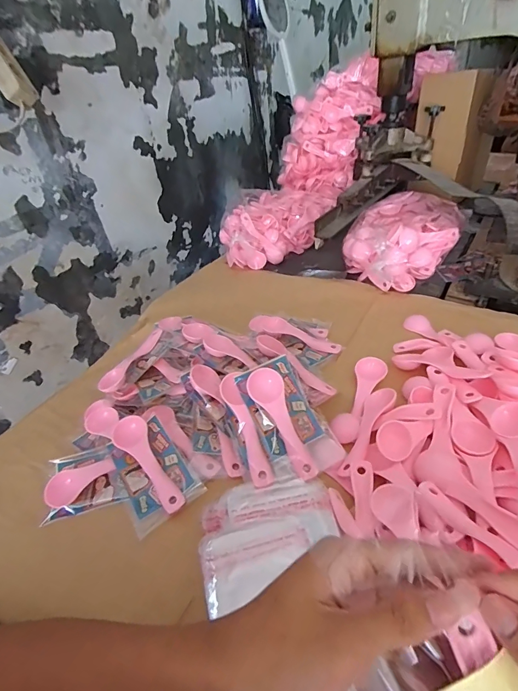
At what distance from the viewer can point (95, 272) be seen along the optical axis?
1.03 meters

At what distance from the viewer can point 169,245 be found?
1225mm

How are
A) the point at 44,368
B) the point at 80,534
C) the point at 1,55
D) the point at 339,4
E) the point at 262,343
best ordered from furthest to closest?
the point at 339,4 → the point at 44,368 → the point at 1,55 → the point at 262,343 → the point at 80,534

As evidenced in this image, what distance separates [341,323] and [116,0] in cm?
96.5

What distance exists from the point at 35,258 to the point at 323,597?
0.97 metres

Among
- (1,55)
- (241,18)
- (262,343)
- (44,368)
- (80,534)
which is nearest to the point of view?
(80,534)

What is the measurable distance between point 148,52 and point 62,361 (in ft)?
2.78

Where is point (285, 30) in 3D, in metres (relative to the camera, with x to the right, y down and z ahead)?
(0.089, -1.049, 1.248)

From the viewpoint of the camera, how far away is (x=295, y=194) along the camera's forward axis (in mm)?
811

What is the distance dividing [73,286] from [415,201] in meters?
0.85

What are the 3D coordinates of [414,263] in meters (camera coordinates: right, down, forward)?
(0.242, -0.128, 0.583)

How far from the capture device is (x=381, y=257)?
586 mm

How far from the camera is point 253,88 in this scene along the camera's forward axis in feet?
4.33

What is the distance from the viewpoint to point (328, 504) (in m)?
0.32

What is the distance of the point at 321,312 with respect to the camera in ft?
1.86

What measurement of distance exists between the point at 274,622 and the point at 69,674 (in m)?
0.13

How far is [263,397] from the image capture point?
36.8 centimetres

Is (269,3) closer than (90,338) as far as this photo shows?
No

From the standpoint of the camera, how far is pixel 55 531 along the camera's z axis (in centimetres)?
35.5

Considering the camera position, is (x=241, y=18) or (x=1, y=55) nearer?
(x=1, y=55)

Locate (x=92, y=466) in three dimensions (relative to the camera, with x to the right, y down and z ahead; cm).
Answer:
(-17.2, 12.5, 38.7)

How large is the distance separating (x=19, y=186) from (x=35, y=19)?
0.33 metres

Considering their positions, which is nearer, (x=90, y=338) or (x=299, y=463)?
(x=299, y=463)
